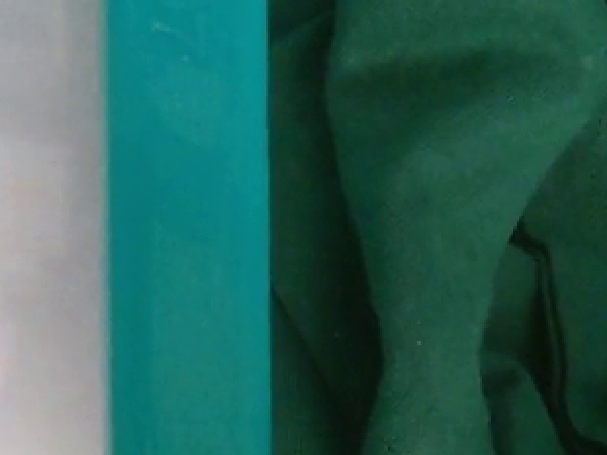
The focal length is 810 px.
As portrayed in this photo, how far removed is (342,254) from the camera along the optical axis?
0.179 meters

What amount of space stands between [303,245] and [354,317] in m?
0.019

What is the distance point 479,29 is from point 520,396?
8.3 centimetres

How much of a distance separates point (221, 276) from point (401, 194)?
0.114 metres

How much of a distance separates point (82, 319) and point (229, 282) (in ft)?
0.485

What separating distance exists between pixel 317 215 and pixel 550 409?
77mm

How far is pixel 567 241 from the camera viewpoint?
0.682ft

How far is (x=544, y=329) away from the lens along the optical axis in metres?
0.206

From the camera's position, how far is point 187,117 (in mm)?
53

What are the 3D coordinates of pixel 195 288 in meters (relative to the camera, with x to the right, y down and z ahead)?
(-0.007, 0.004, 0.052)

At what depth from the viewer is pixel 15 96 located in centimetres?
19.1

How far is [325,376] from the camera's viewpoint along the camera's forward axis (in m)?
0.172

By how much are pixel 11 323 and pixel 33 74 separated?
61 mm

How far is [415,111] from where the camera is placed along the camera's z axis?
0.172 m

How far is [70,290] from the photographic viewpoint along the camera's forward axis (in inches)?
7.50

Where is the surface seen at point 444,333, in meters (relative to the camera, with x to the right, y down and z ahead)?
(0.027, 0.021, 0.159)

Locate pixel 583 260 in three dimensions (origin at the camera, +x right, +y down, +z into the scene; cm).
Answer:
(6.7, 0.9, 20.8)

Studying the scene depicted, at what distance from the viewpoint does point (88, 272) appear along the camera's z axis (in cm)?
19.2
